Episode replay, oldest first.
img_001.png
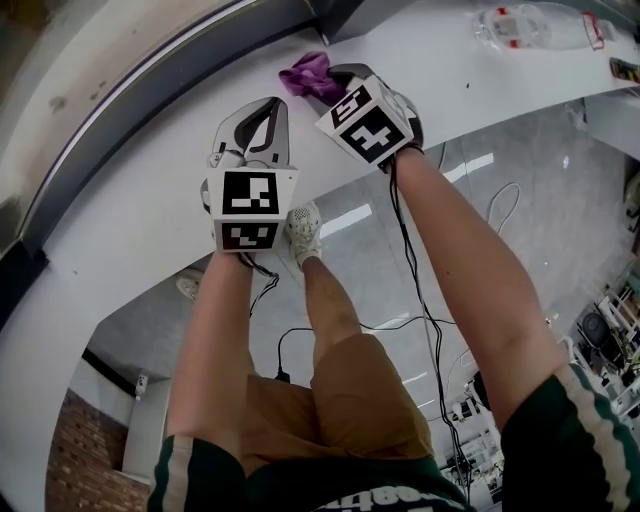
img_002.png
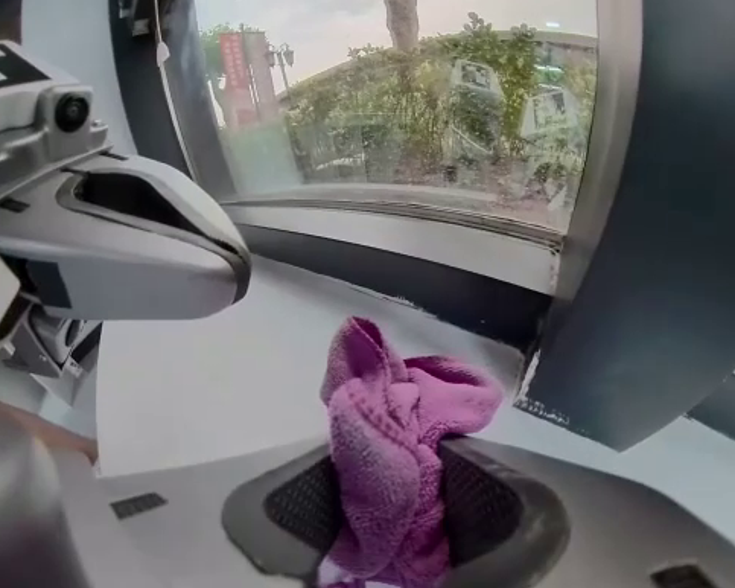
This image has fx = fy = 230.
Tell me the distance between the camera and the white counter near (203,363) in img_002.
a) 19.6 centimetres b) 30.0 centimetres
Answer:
a
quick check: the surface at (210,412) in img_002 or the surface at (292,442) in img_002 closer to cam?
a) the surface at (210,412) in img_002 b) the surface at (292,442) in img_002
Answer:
b
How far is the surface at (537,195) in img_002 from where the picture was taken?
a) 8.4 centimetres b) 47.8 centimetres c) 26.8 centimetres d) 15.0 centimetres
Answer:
d
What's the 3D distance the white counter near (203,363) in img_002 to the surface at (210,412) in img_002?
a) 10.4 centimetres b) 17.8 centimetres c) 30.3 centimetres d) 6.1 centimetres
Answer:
d
